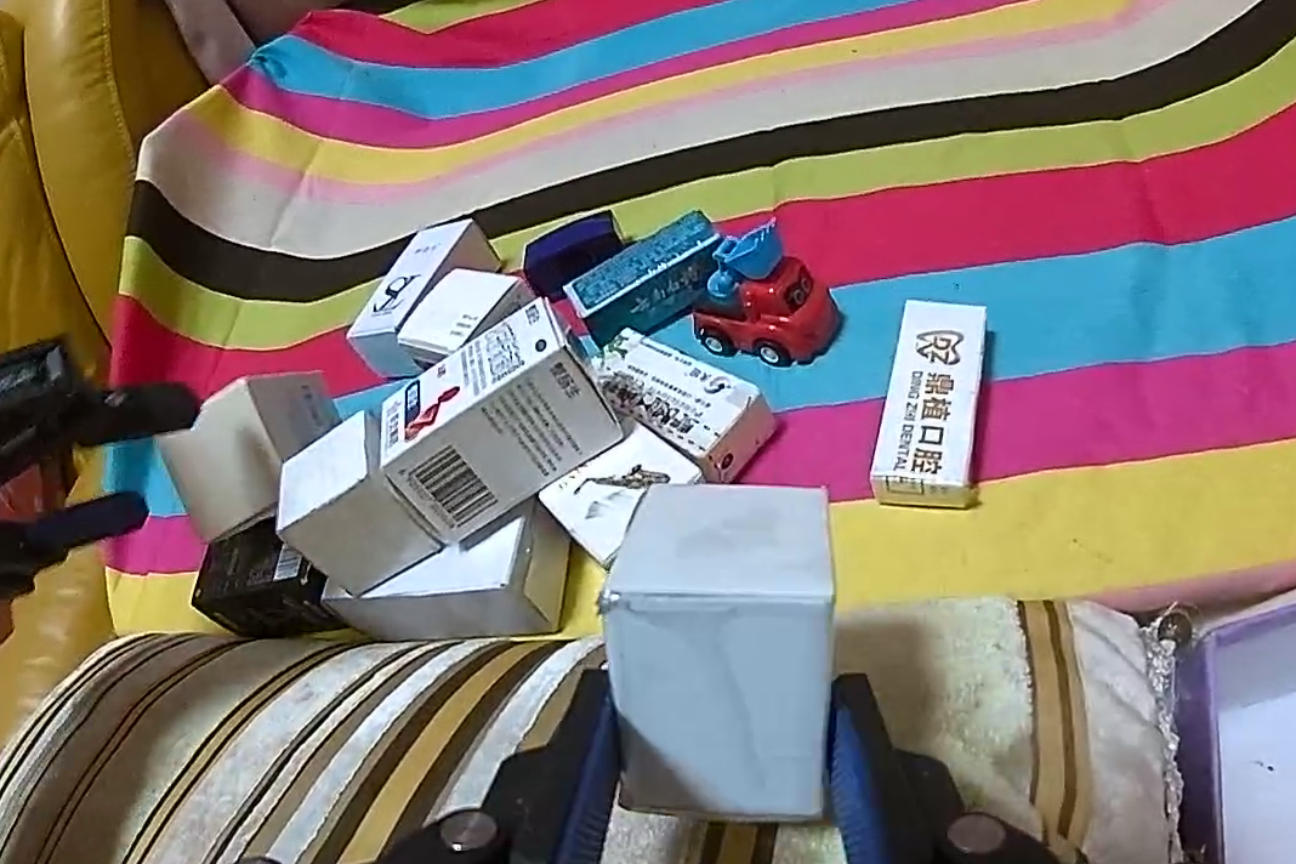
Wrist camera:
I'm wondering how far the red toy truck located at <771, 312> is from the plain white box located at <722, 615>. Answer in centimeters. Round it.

About 19 cm.

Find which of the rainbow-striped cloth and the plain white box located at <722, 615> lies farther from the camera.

The rainbow-striped cloth.

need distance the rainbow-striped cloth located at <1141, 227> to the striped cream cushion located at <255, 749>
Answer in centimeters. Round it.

About 38 cm.

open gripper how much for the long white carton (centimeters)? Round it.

About 3 cm.

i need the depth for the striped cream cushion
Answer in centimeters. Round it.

About 18 cm.

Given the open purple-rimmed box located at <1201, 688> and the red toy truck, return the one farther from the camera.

The red toy truck.

